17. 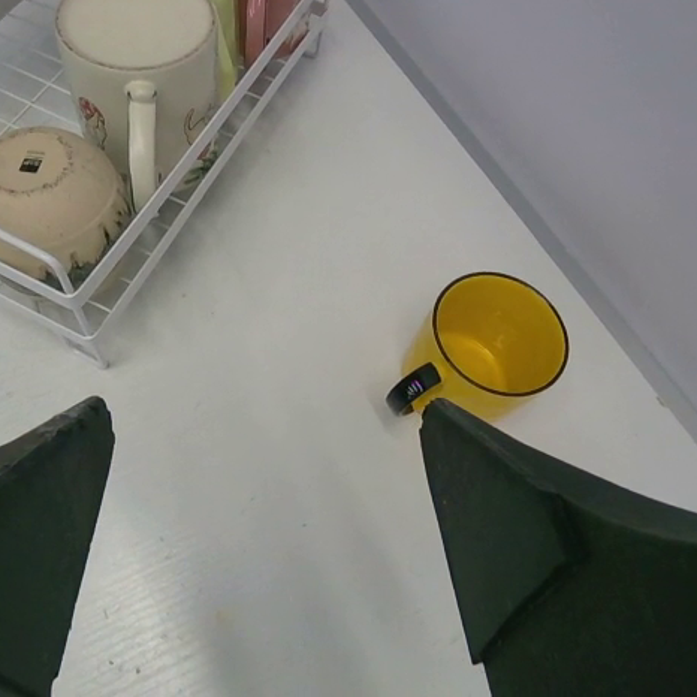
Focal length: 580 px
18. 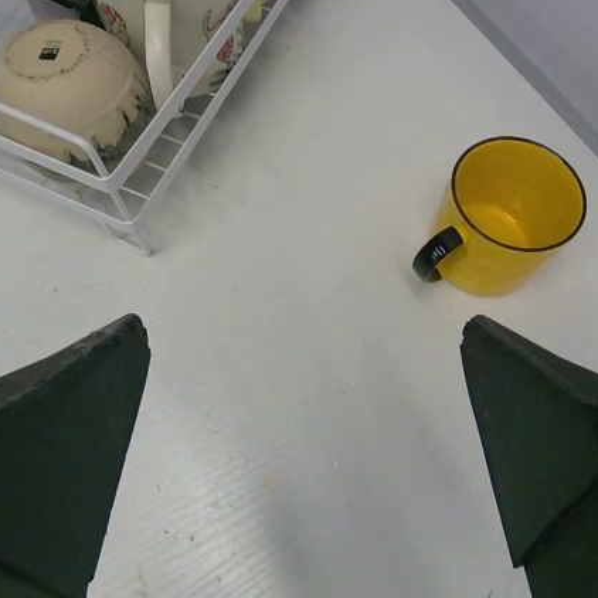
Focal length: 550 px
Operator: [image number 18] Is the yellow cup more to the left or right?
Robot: right
